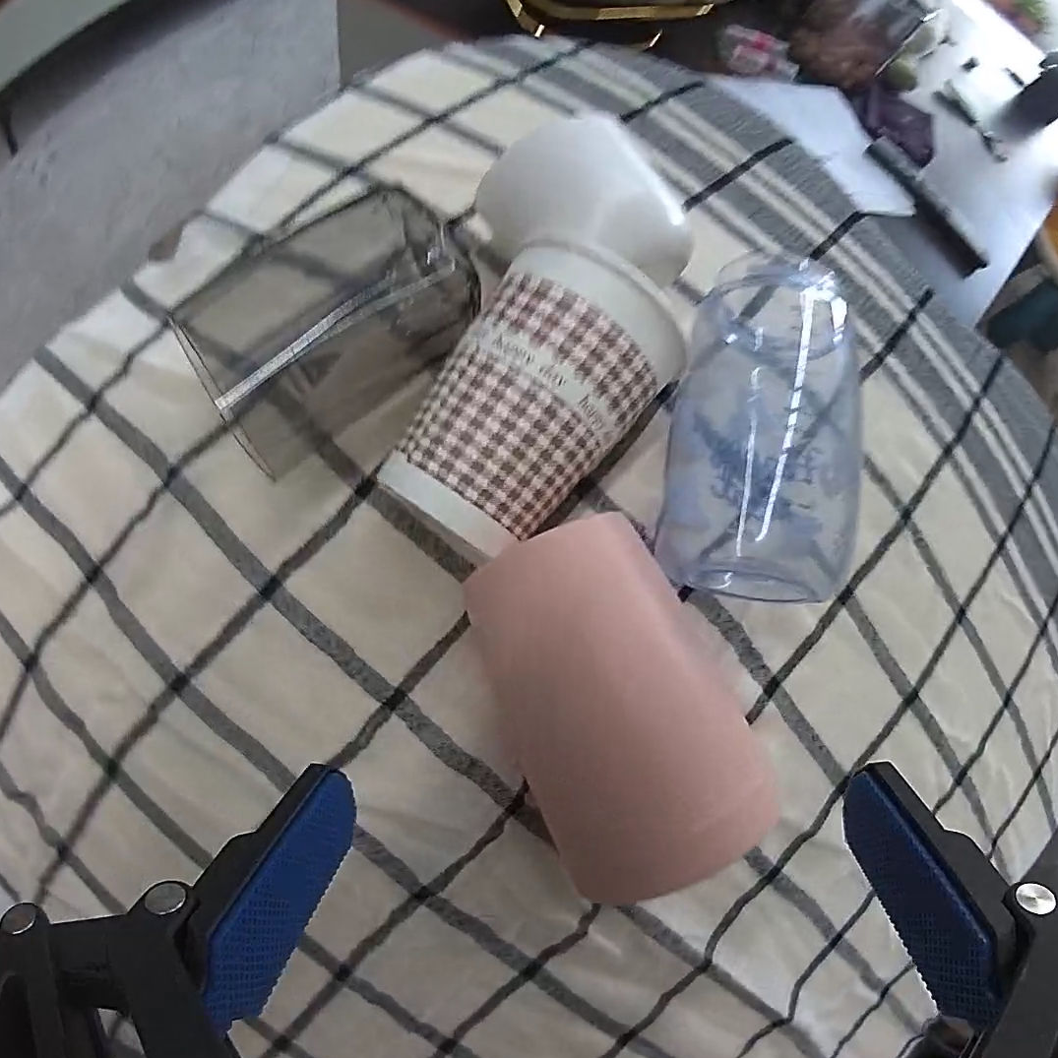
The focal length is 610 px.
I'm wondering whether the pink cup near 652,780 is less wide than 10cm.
yep
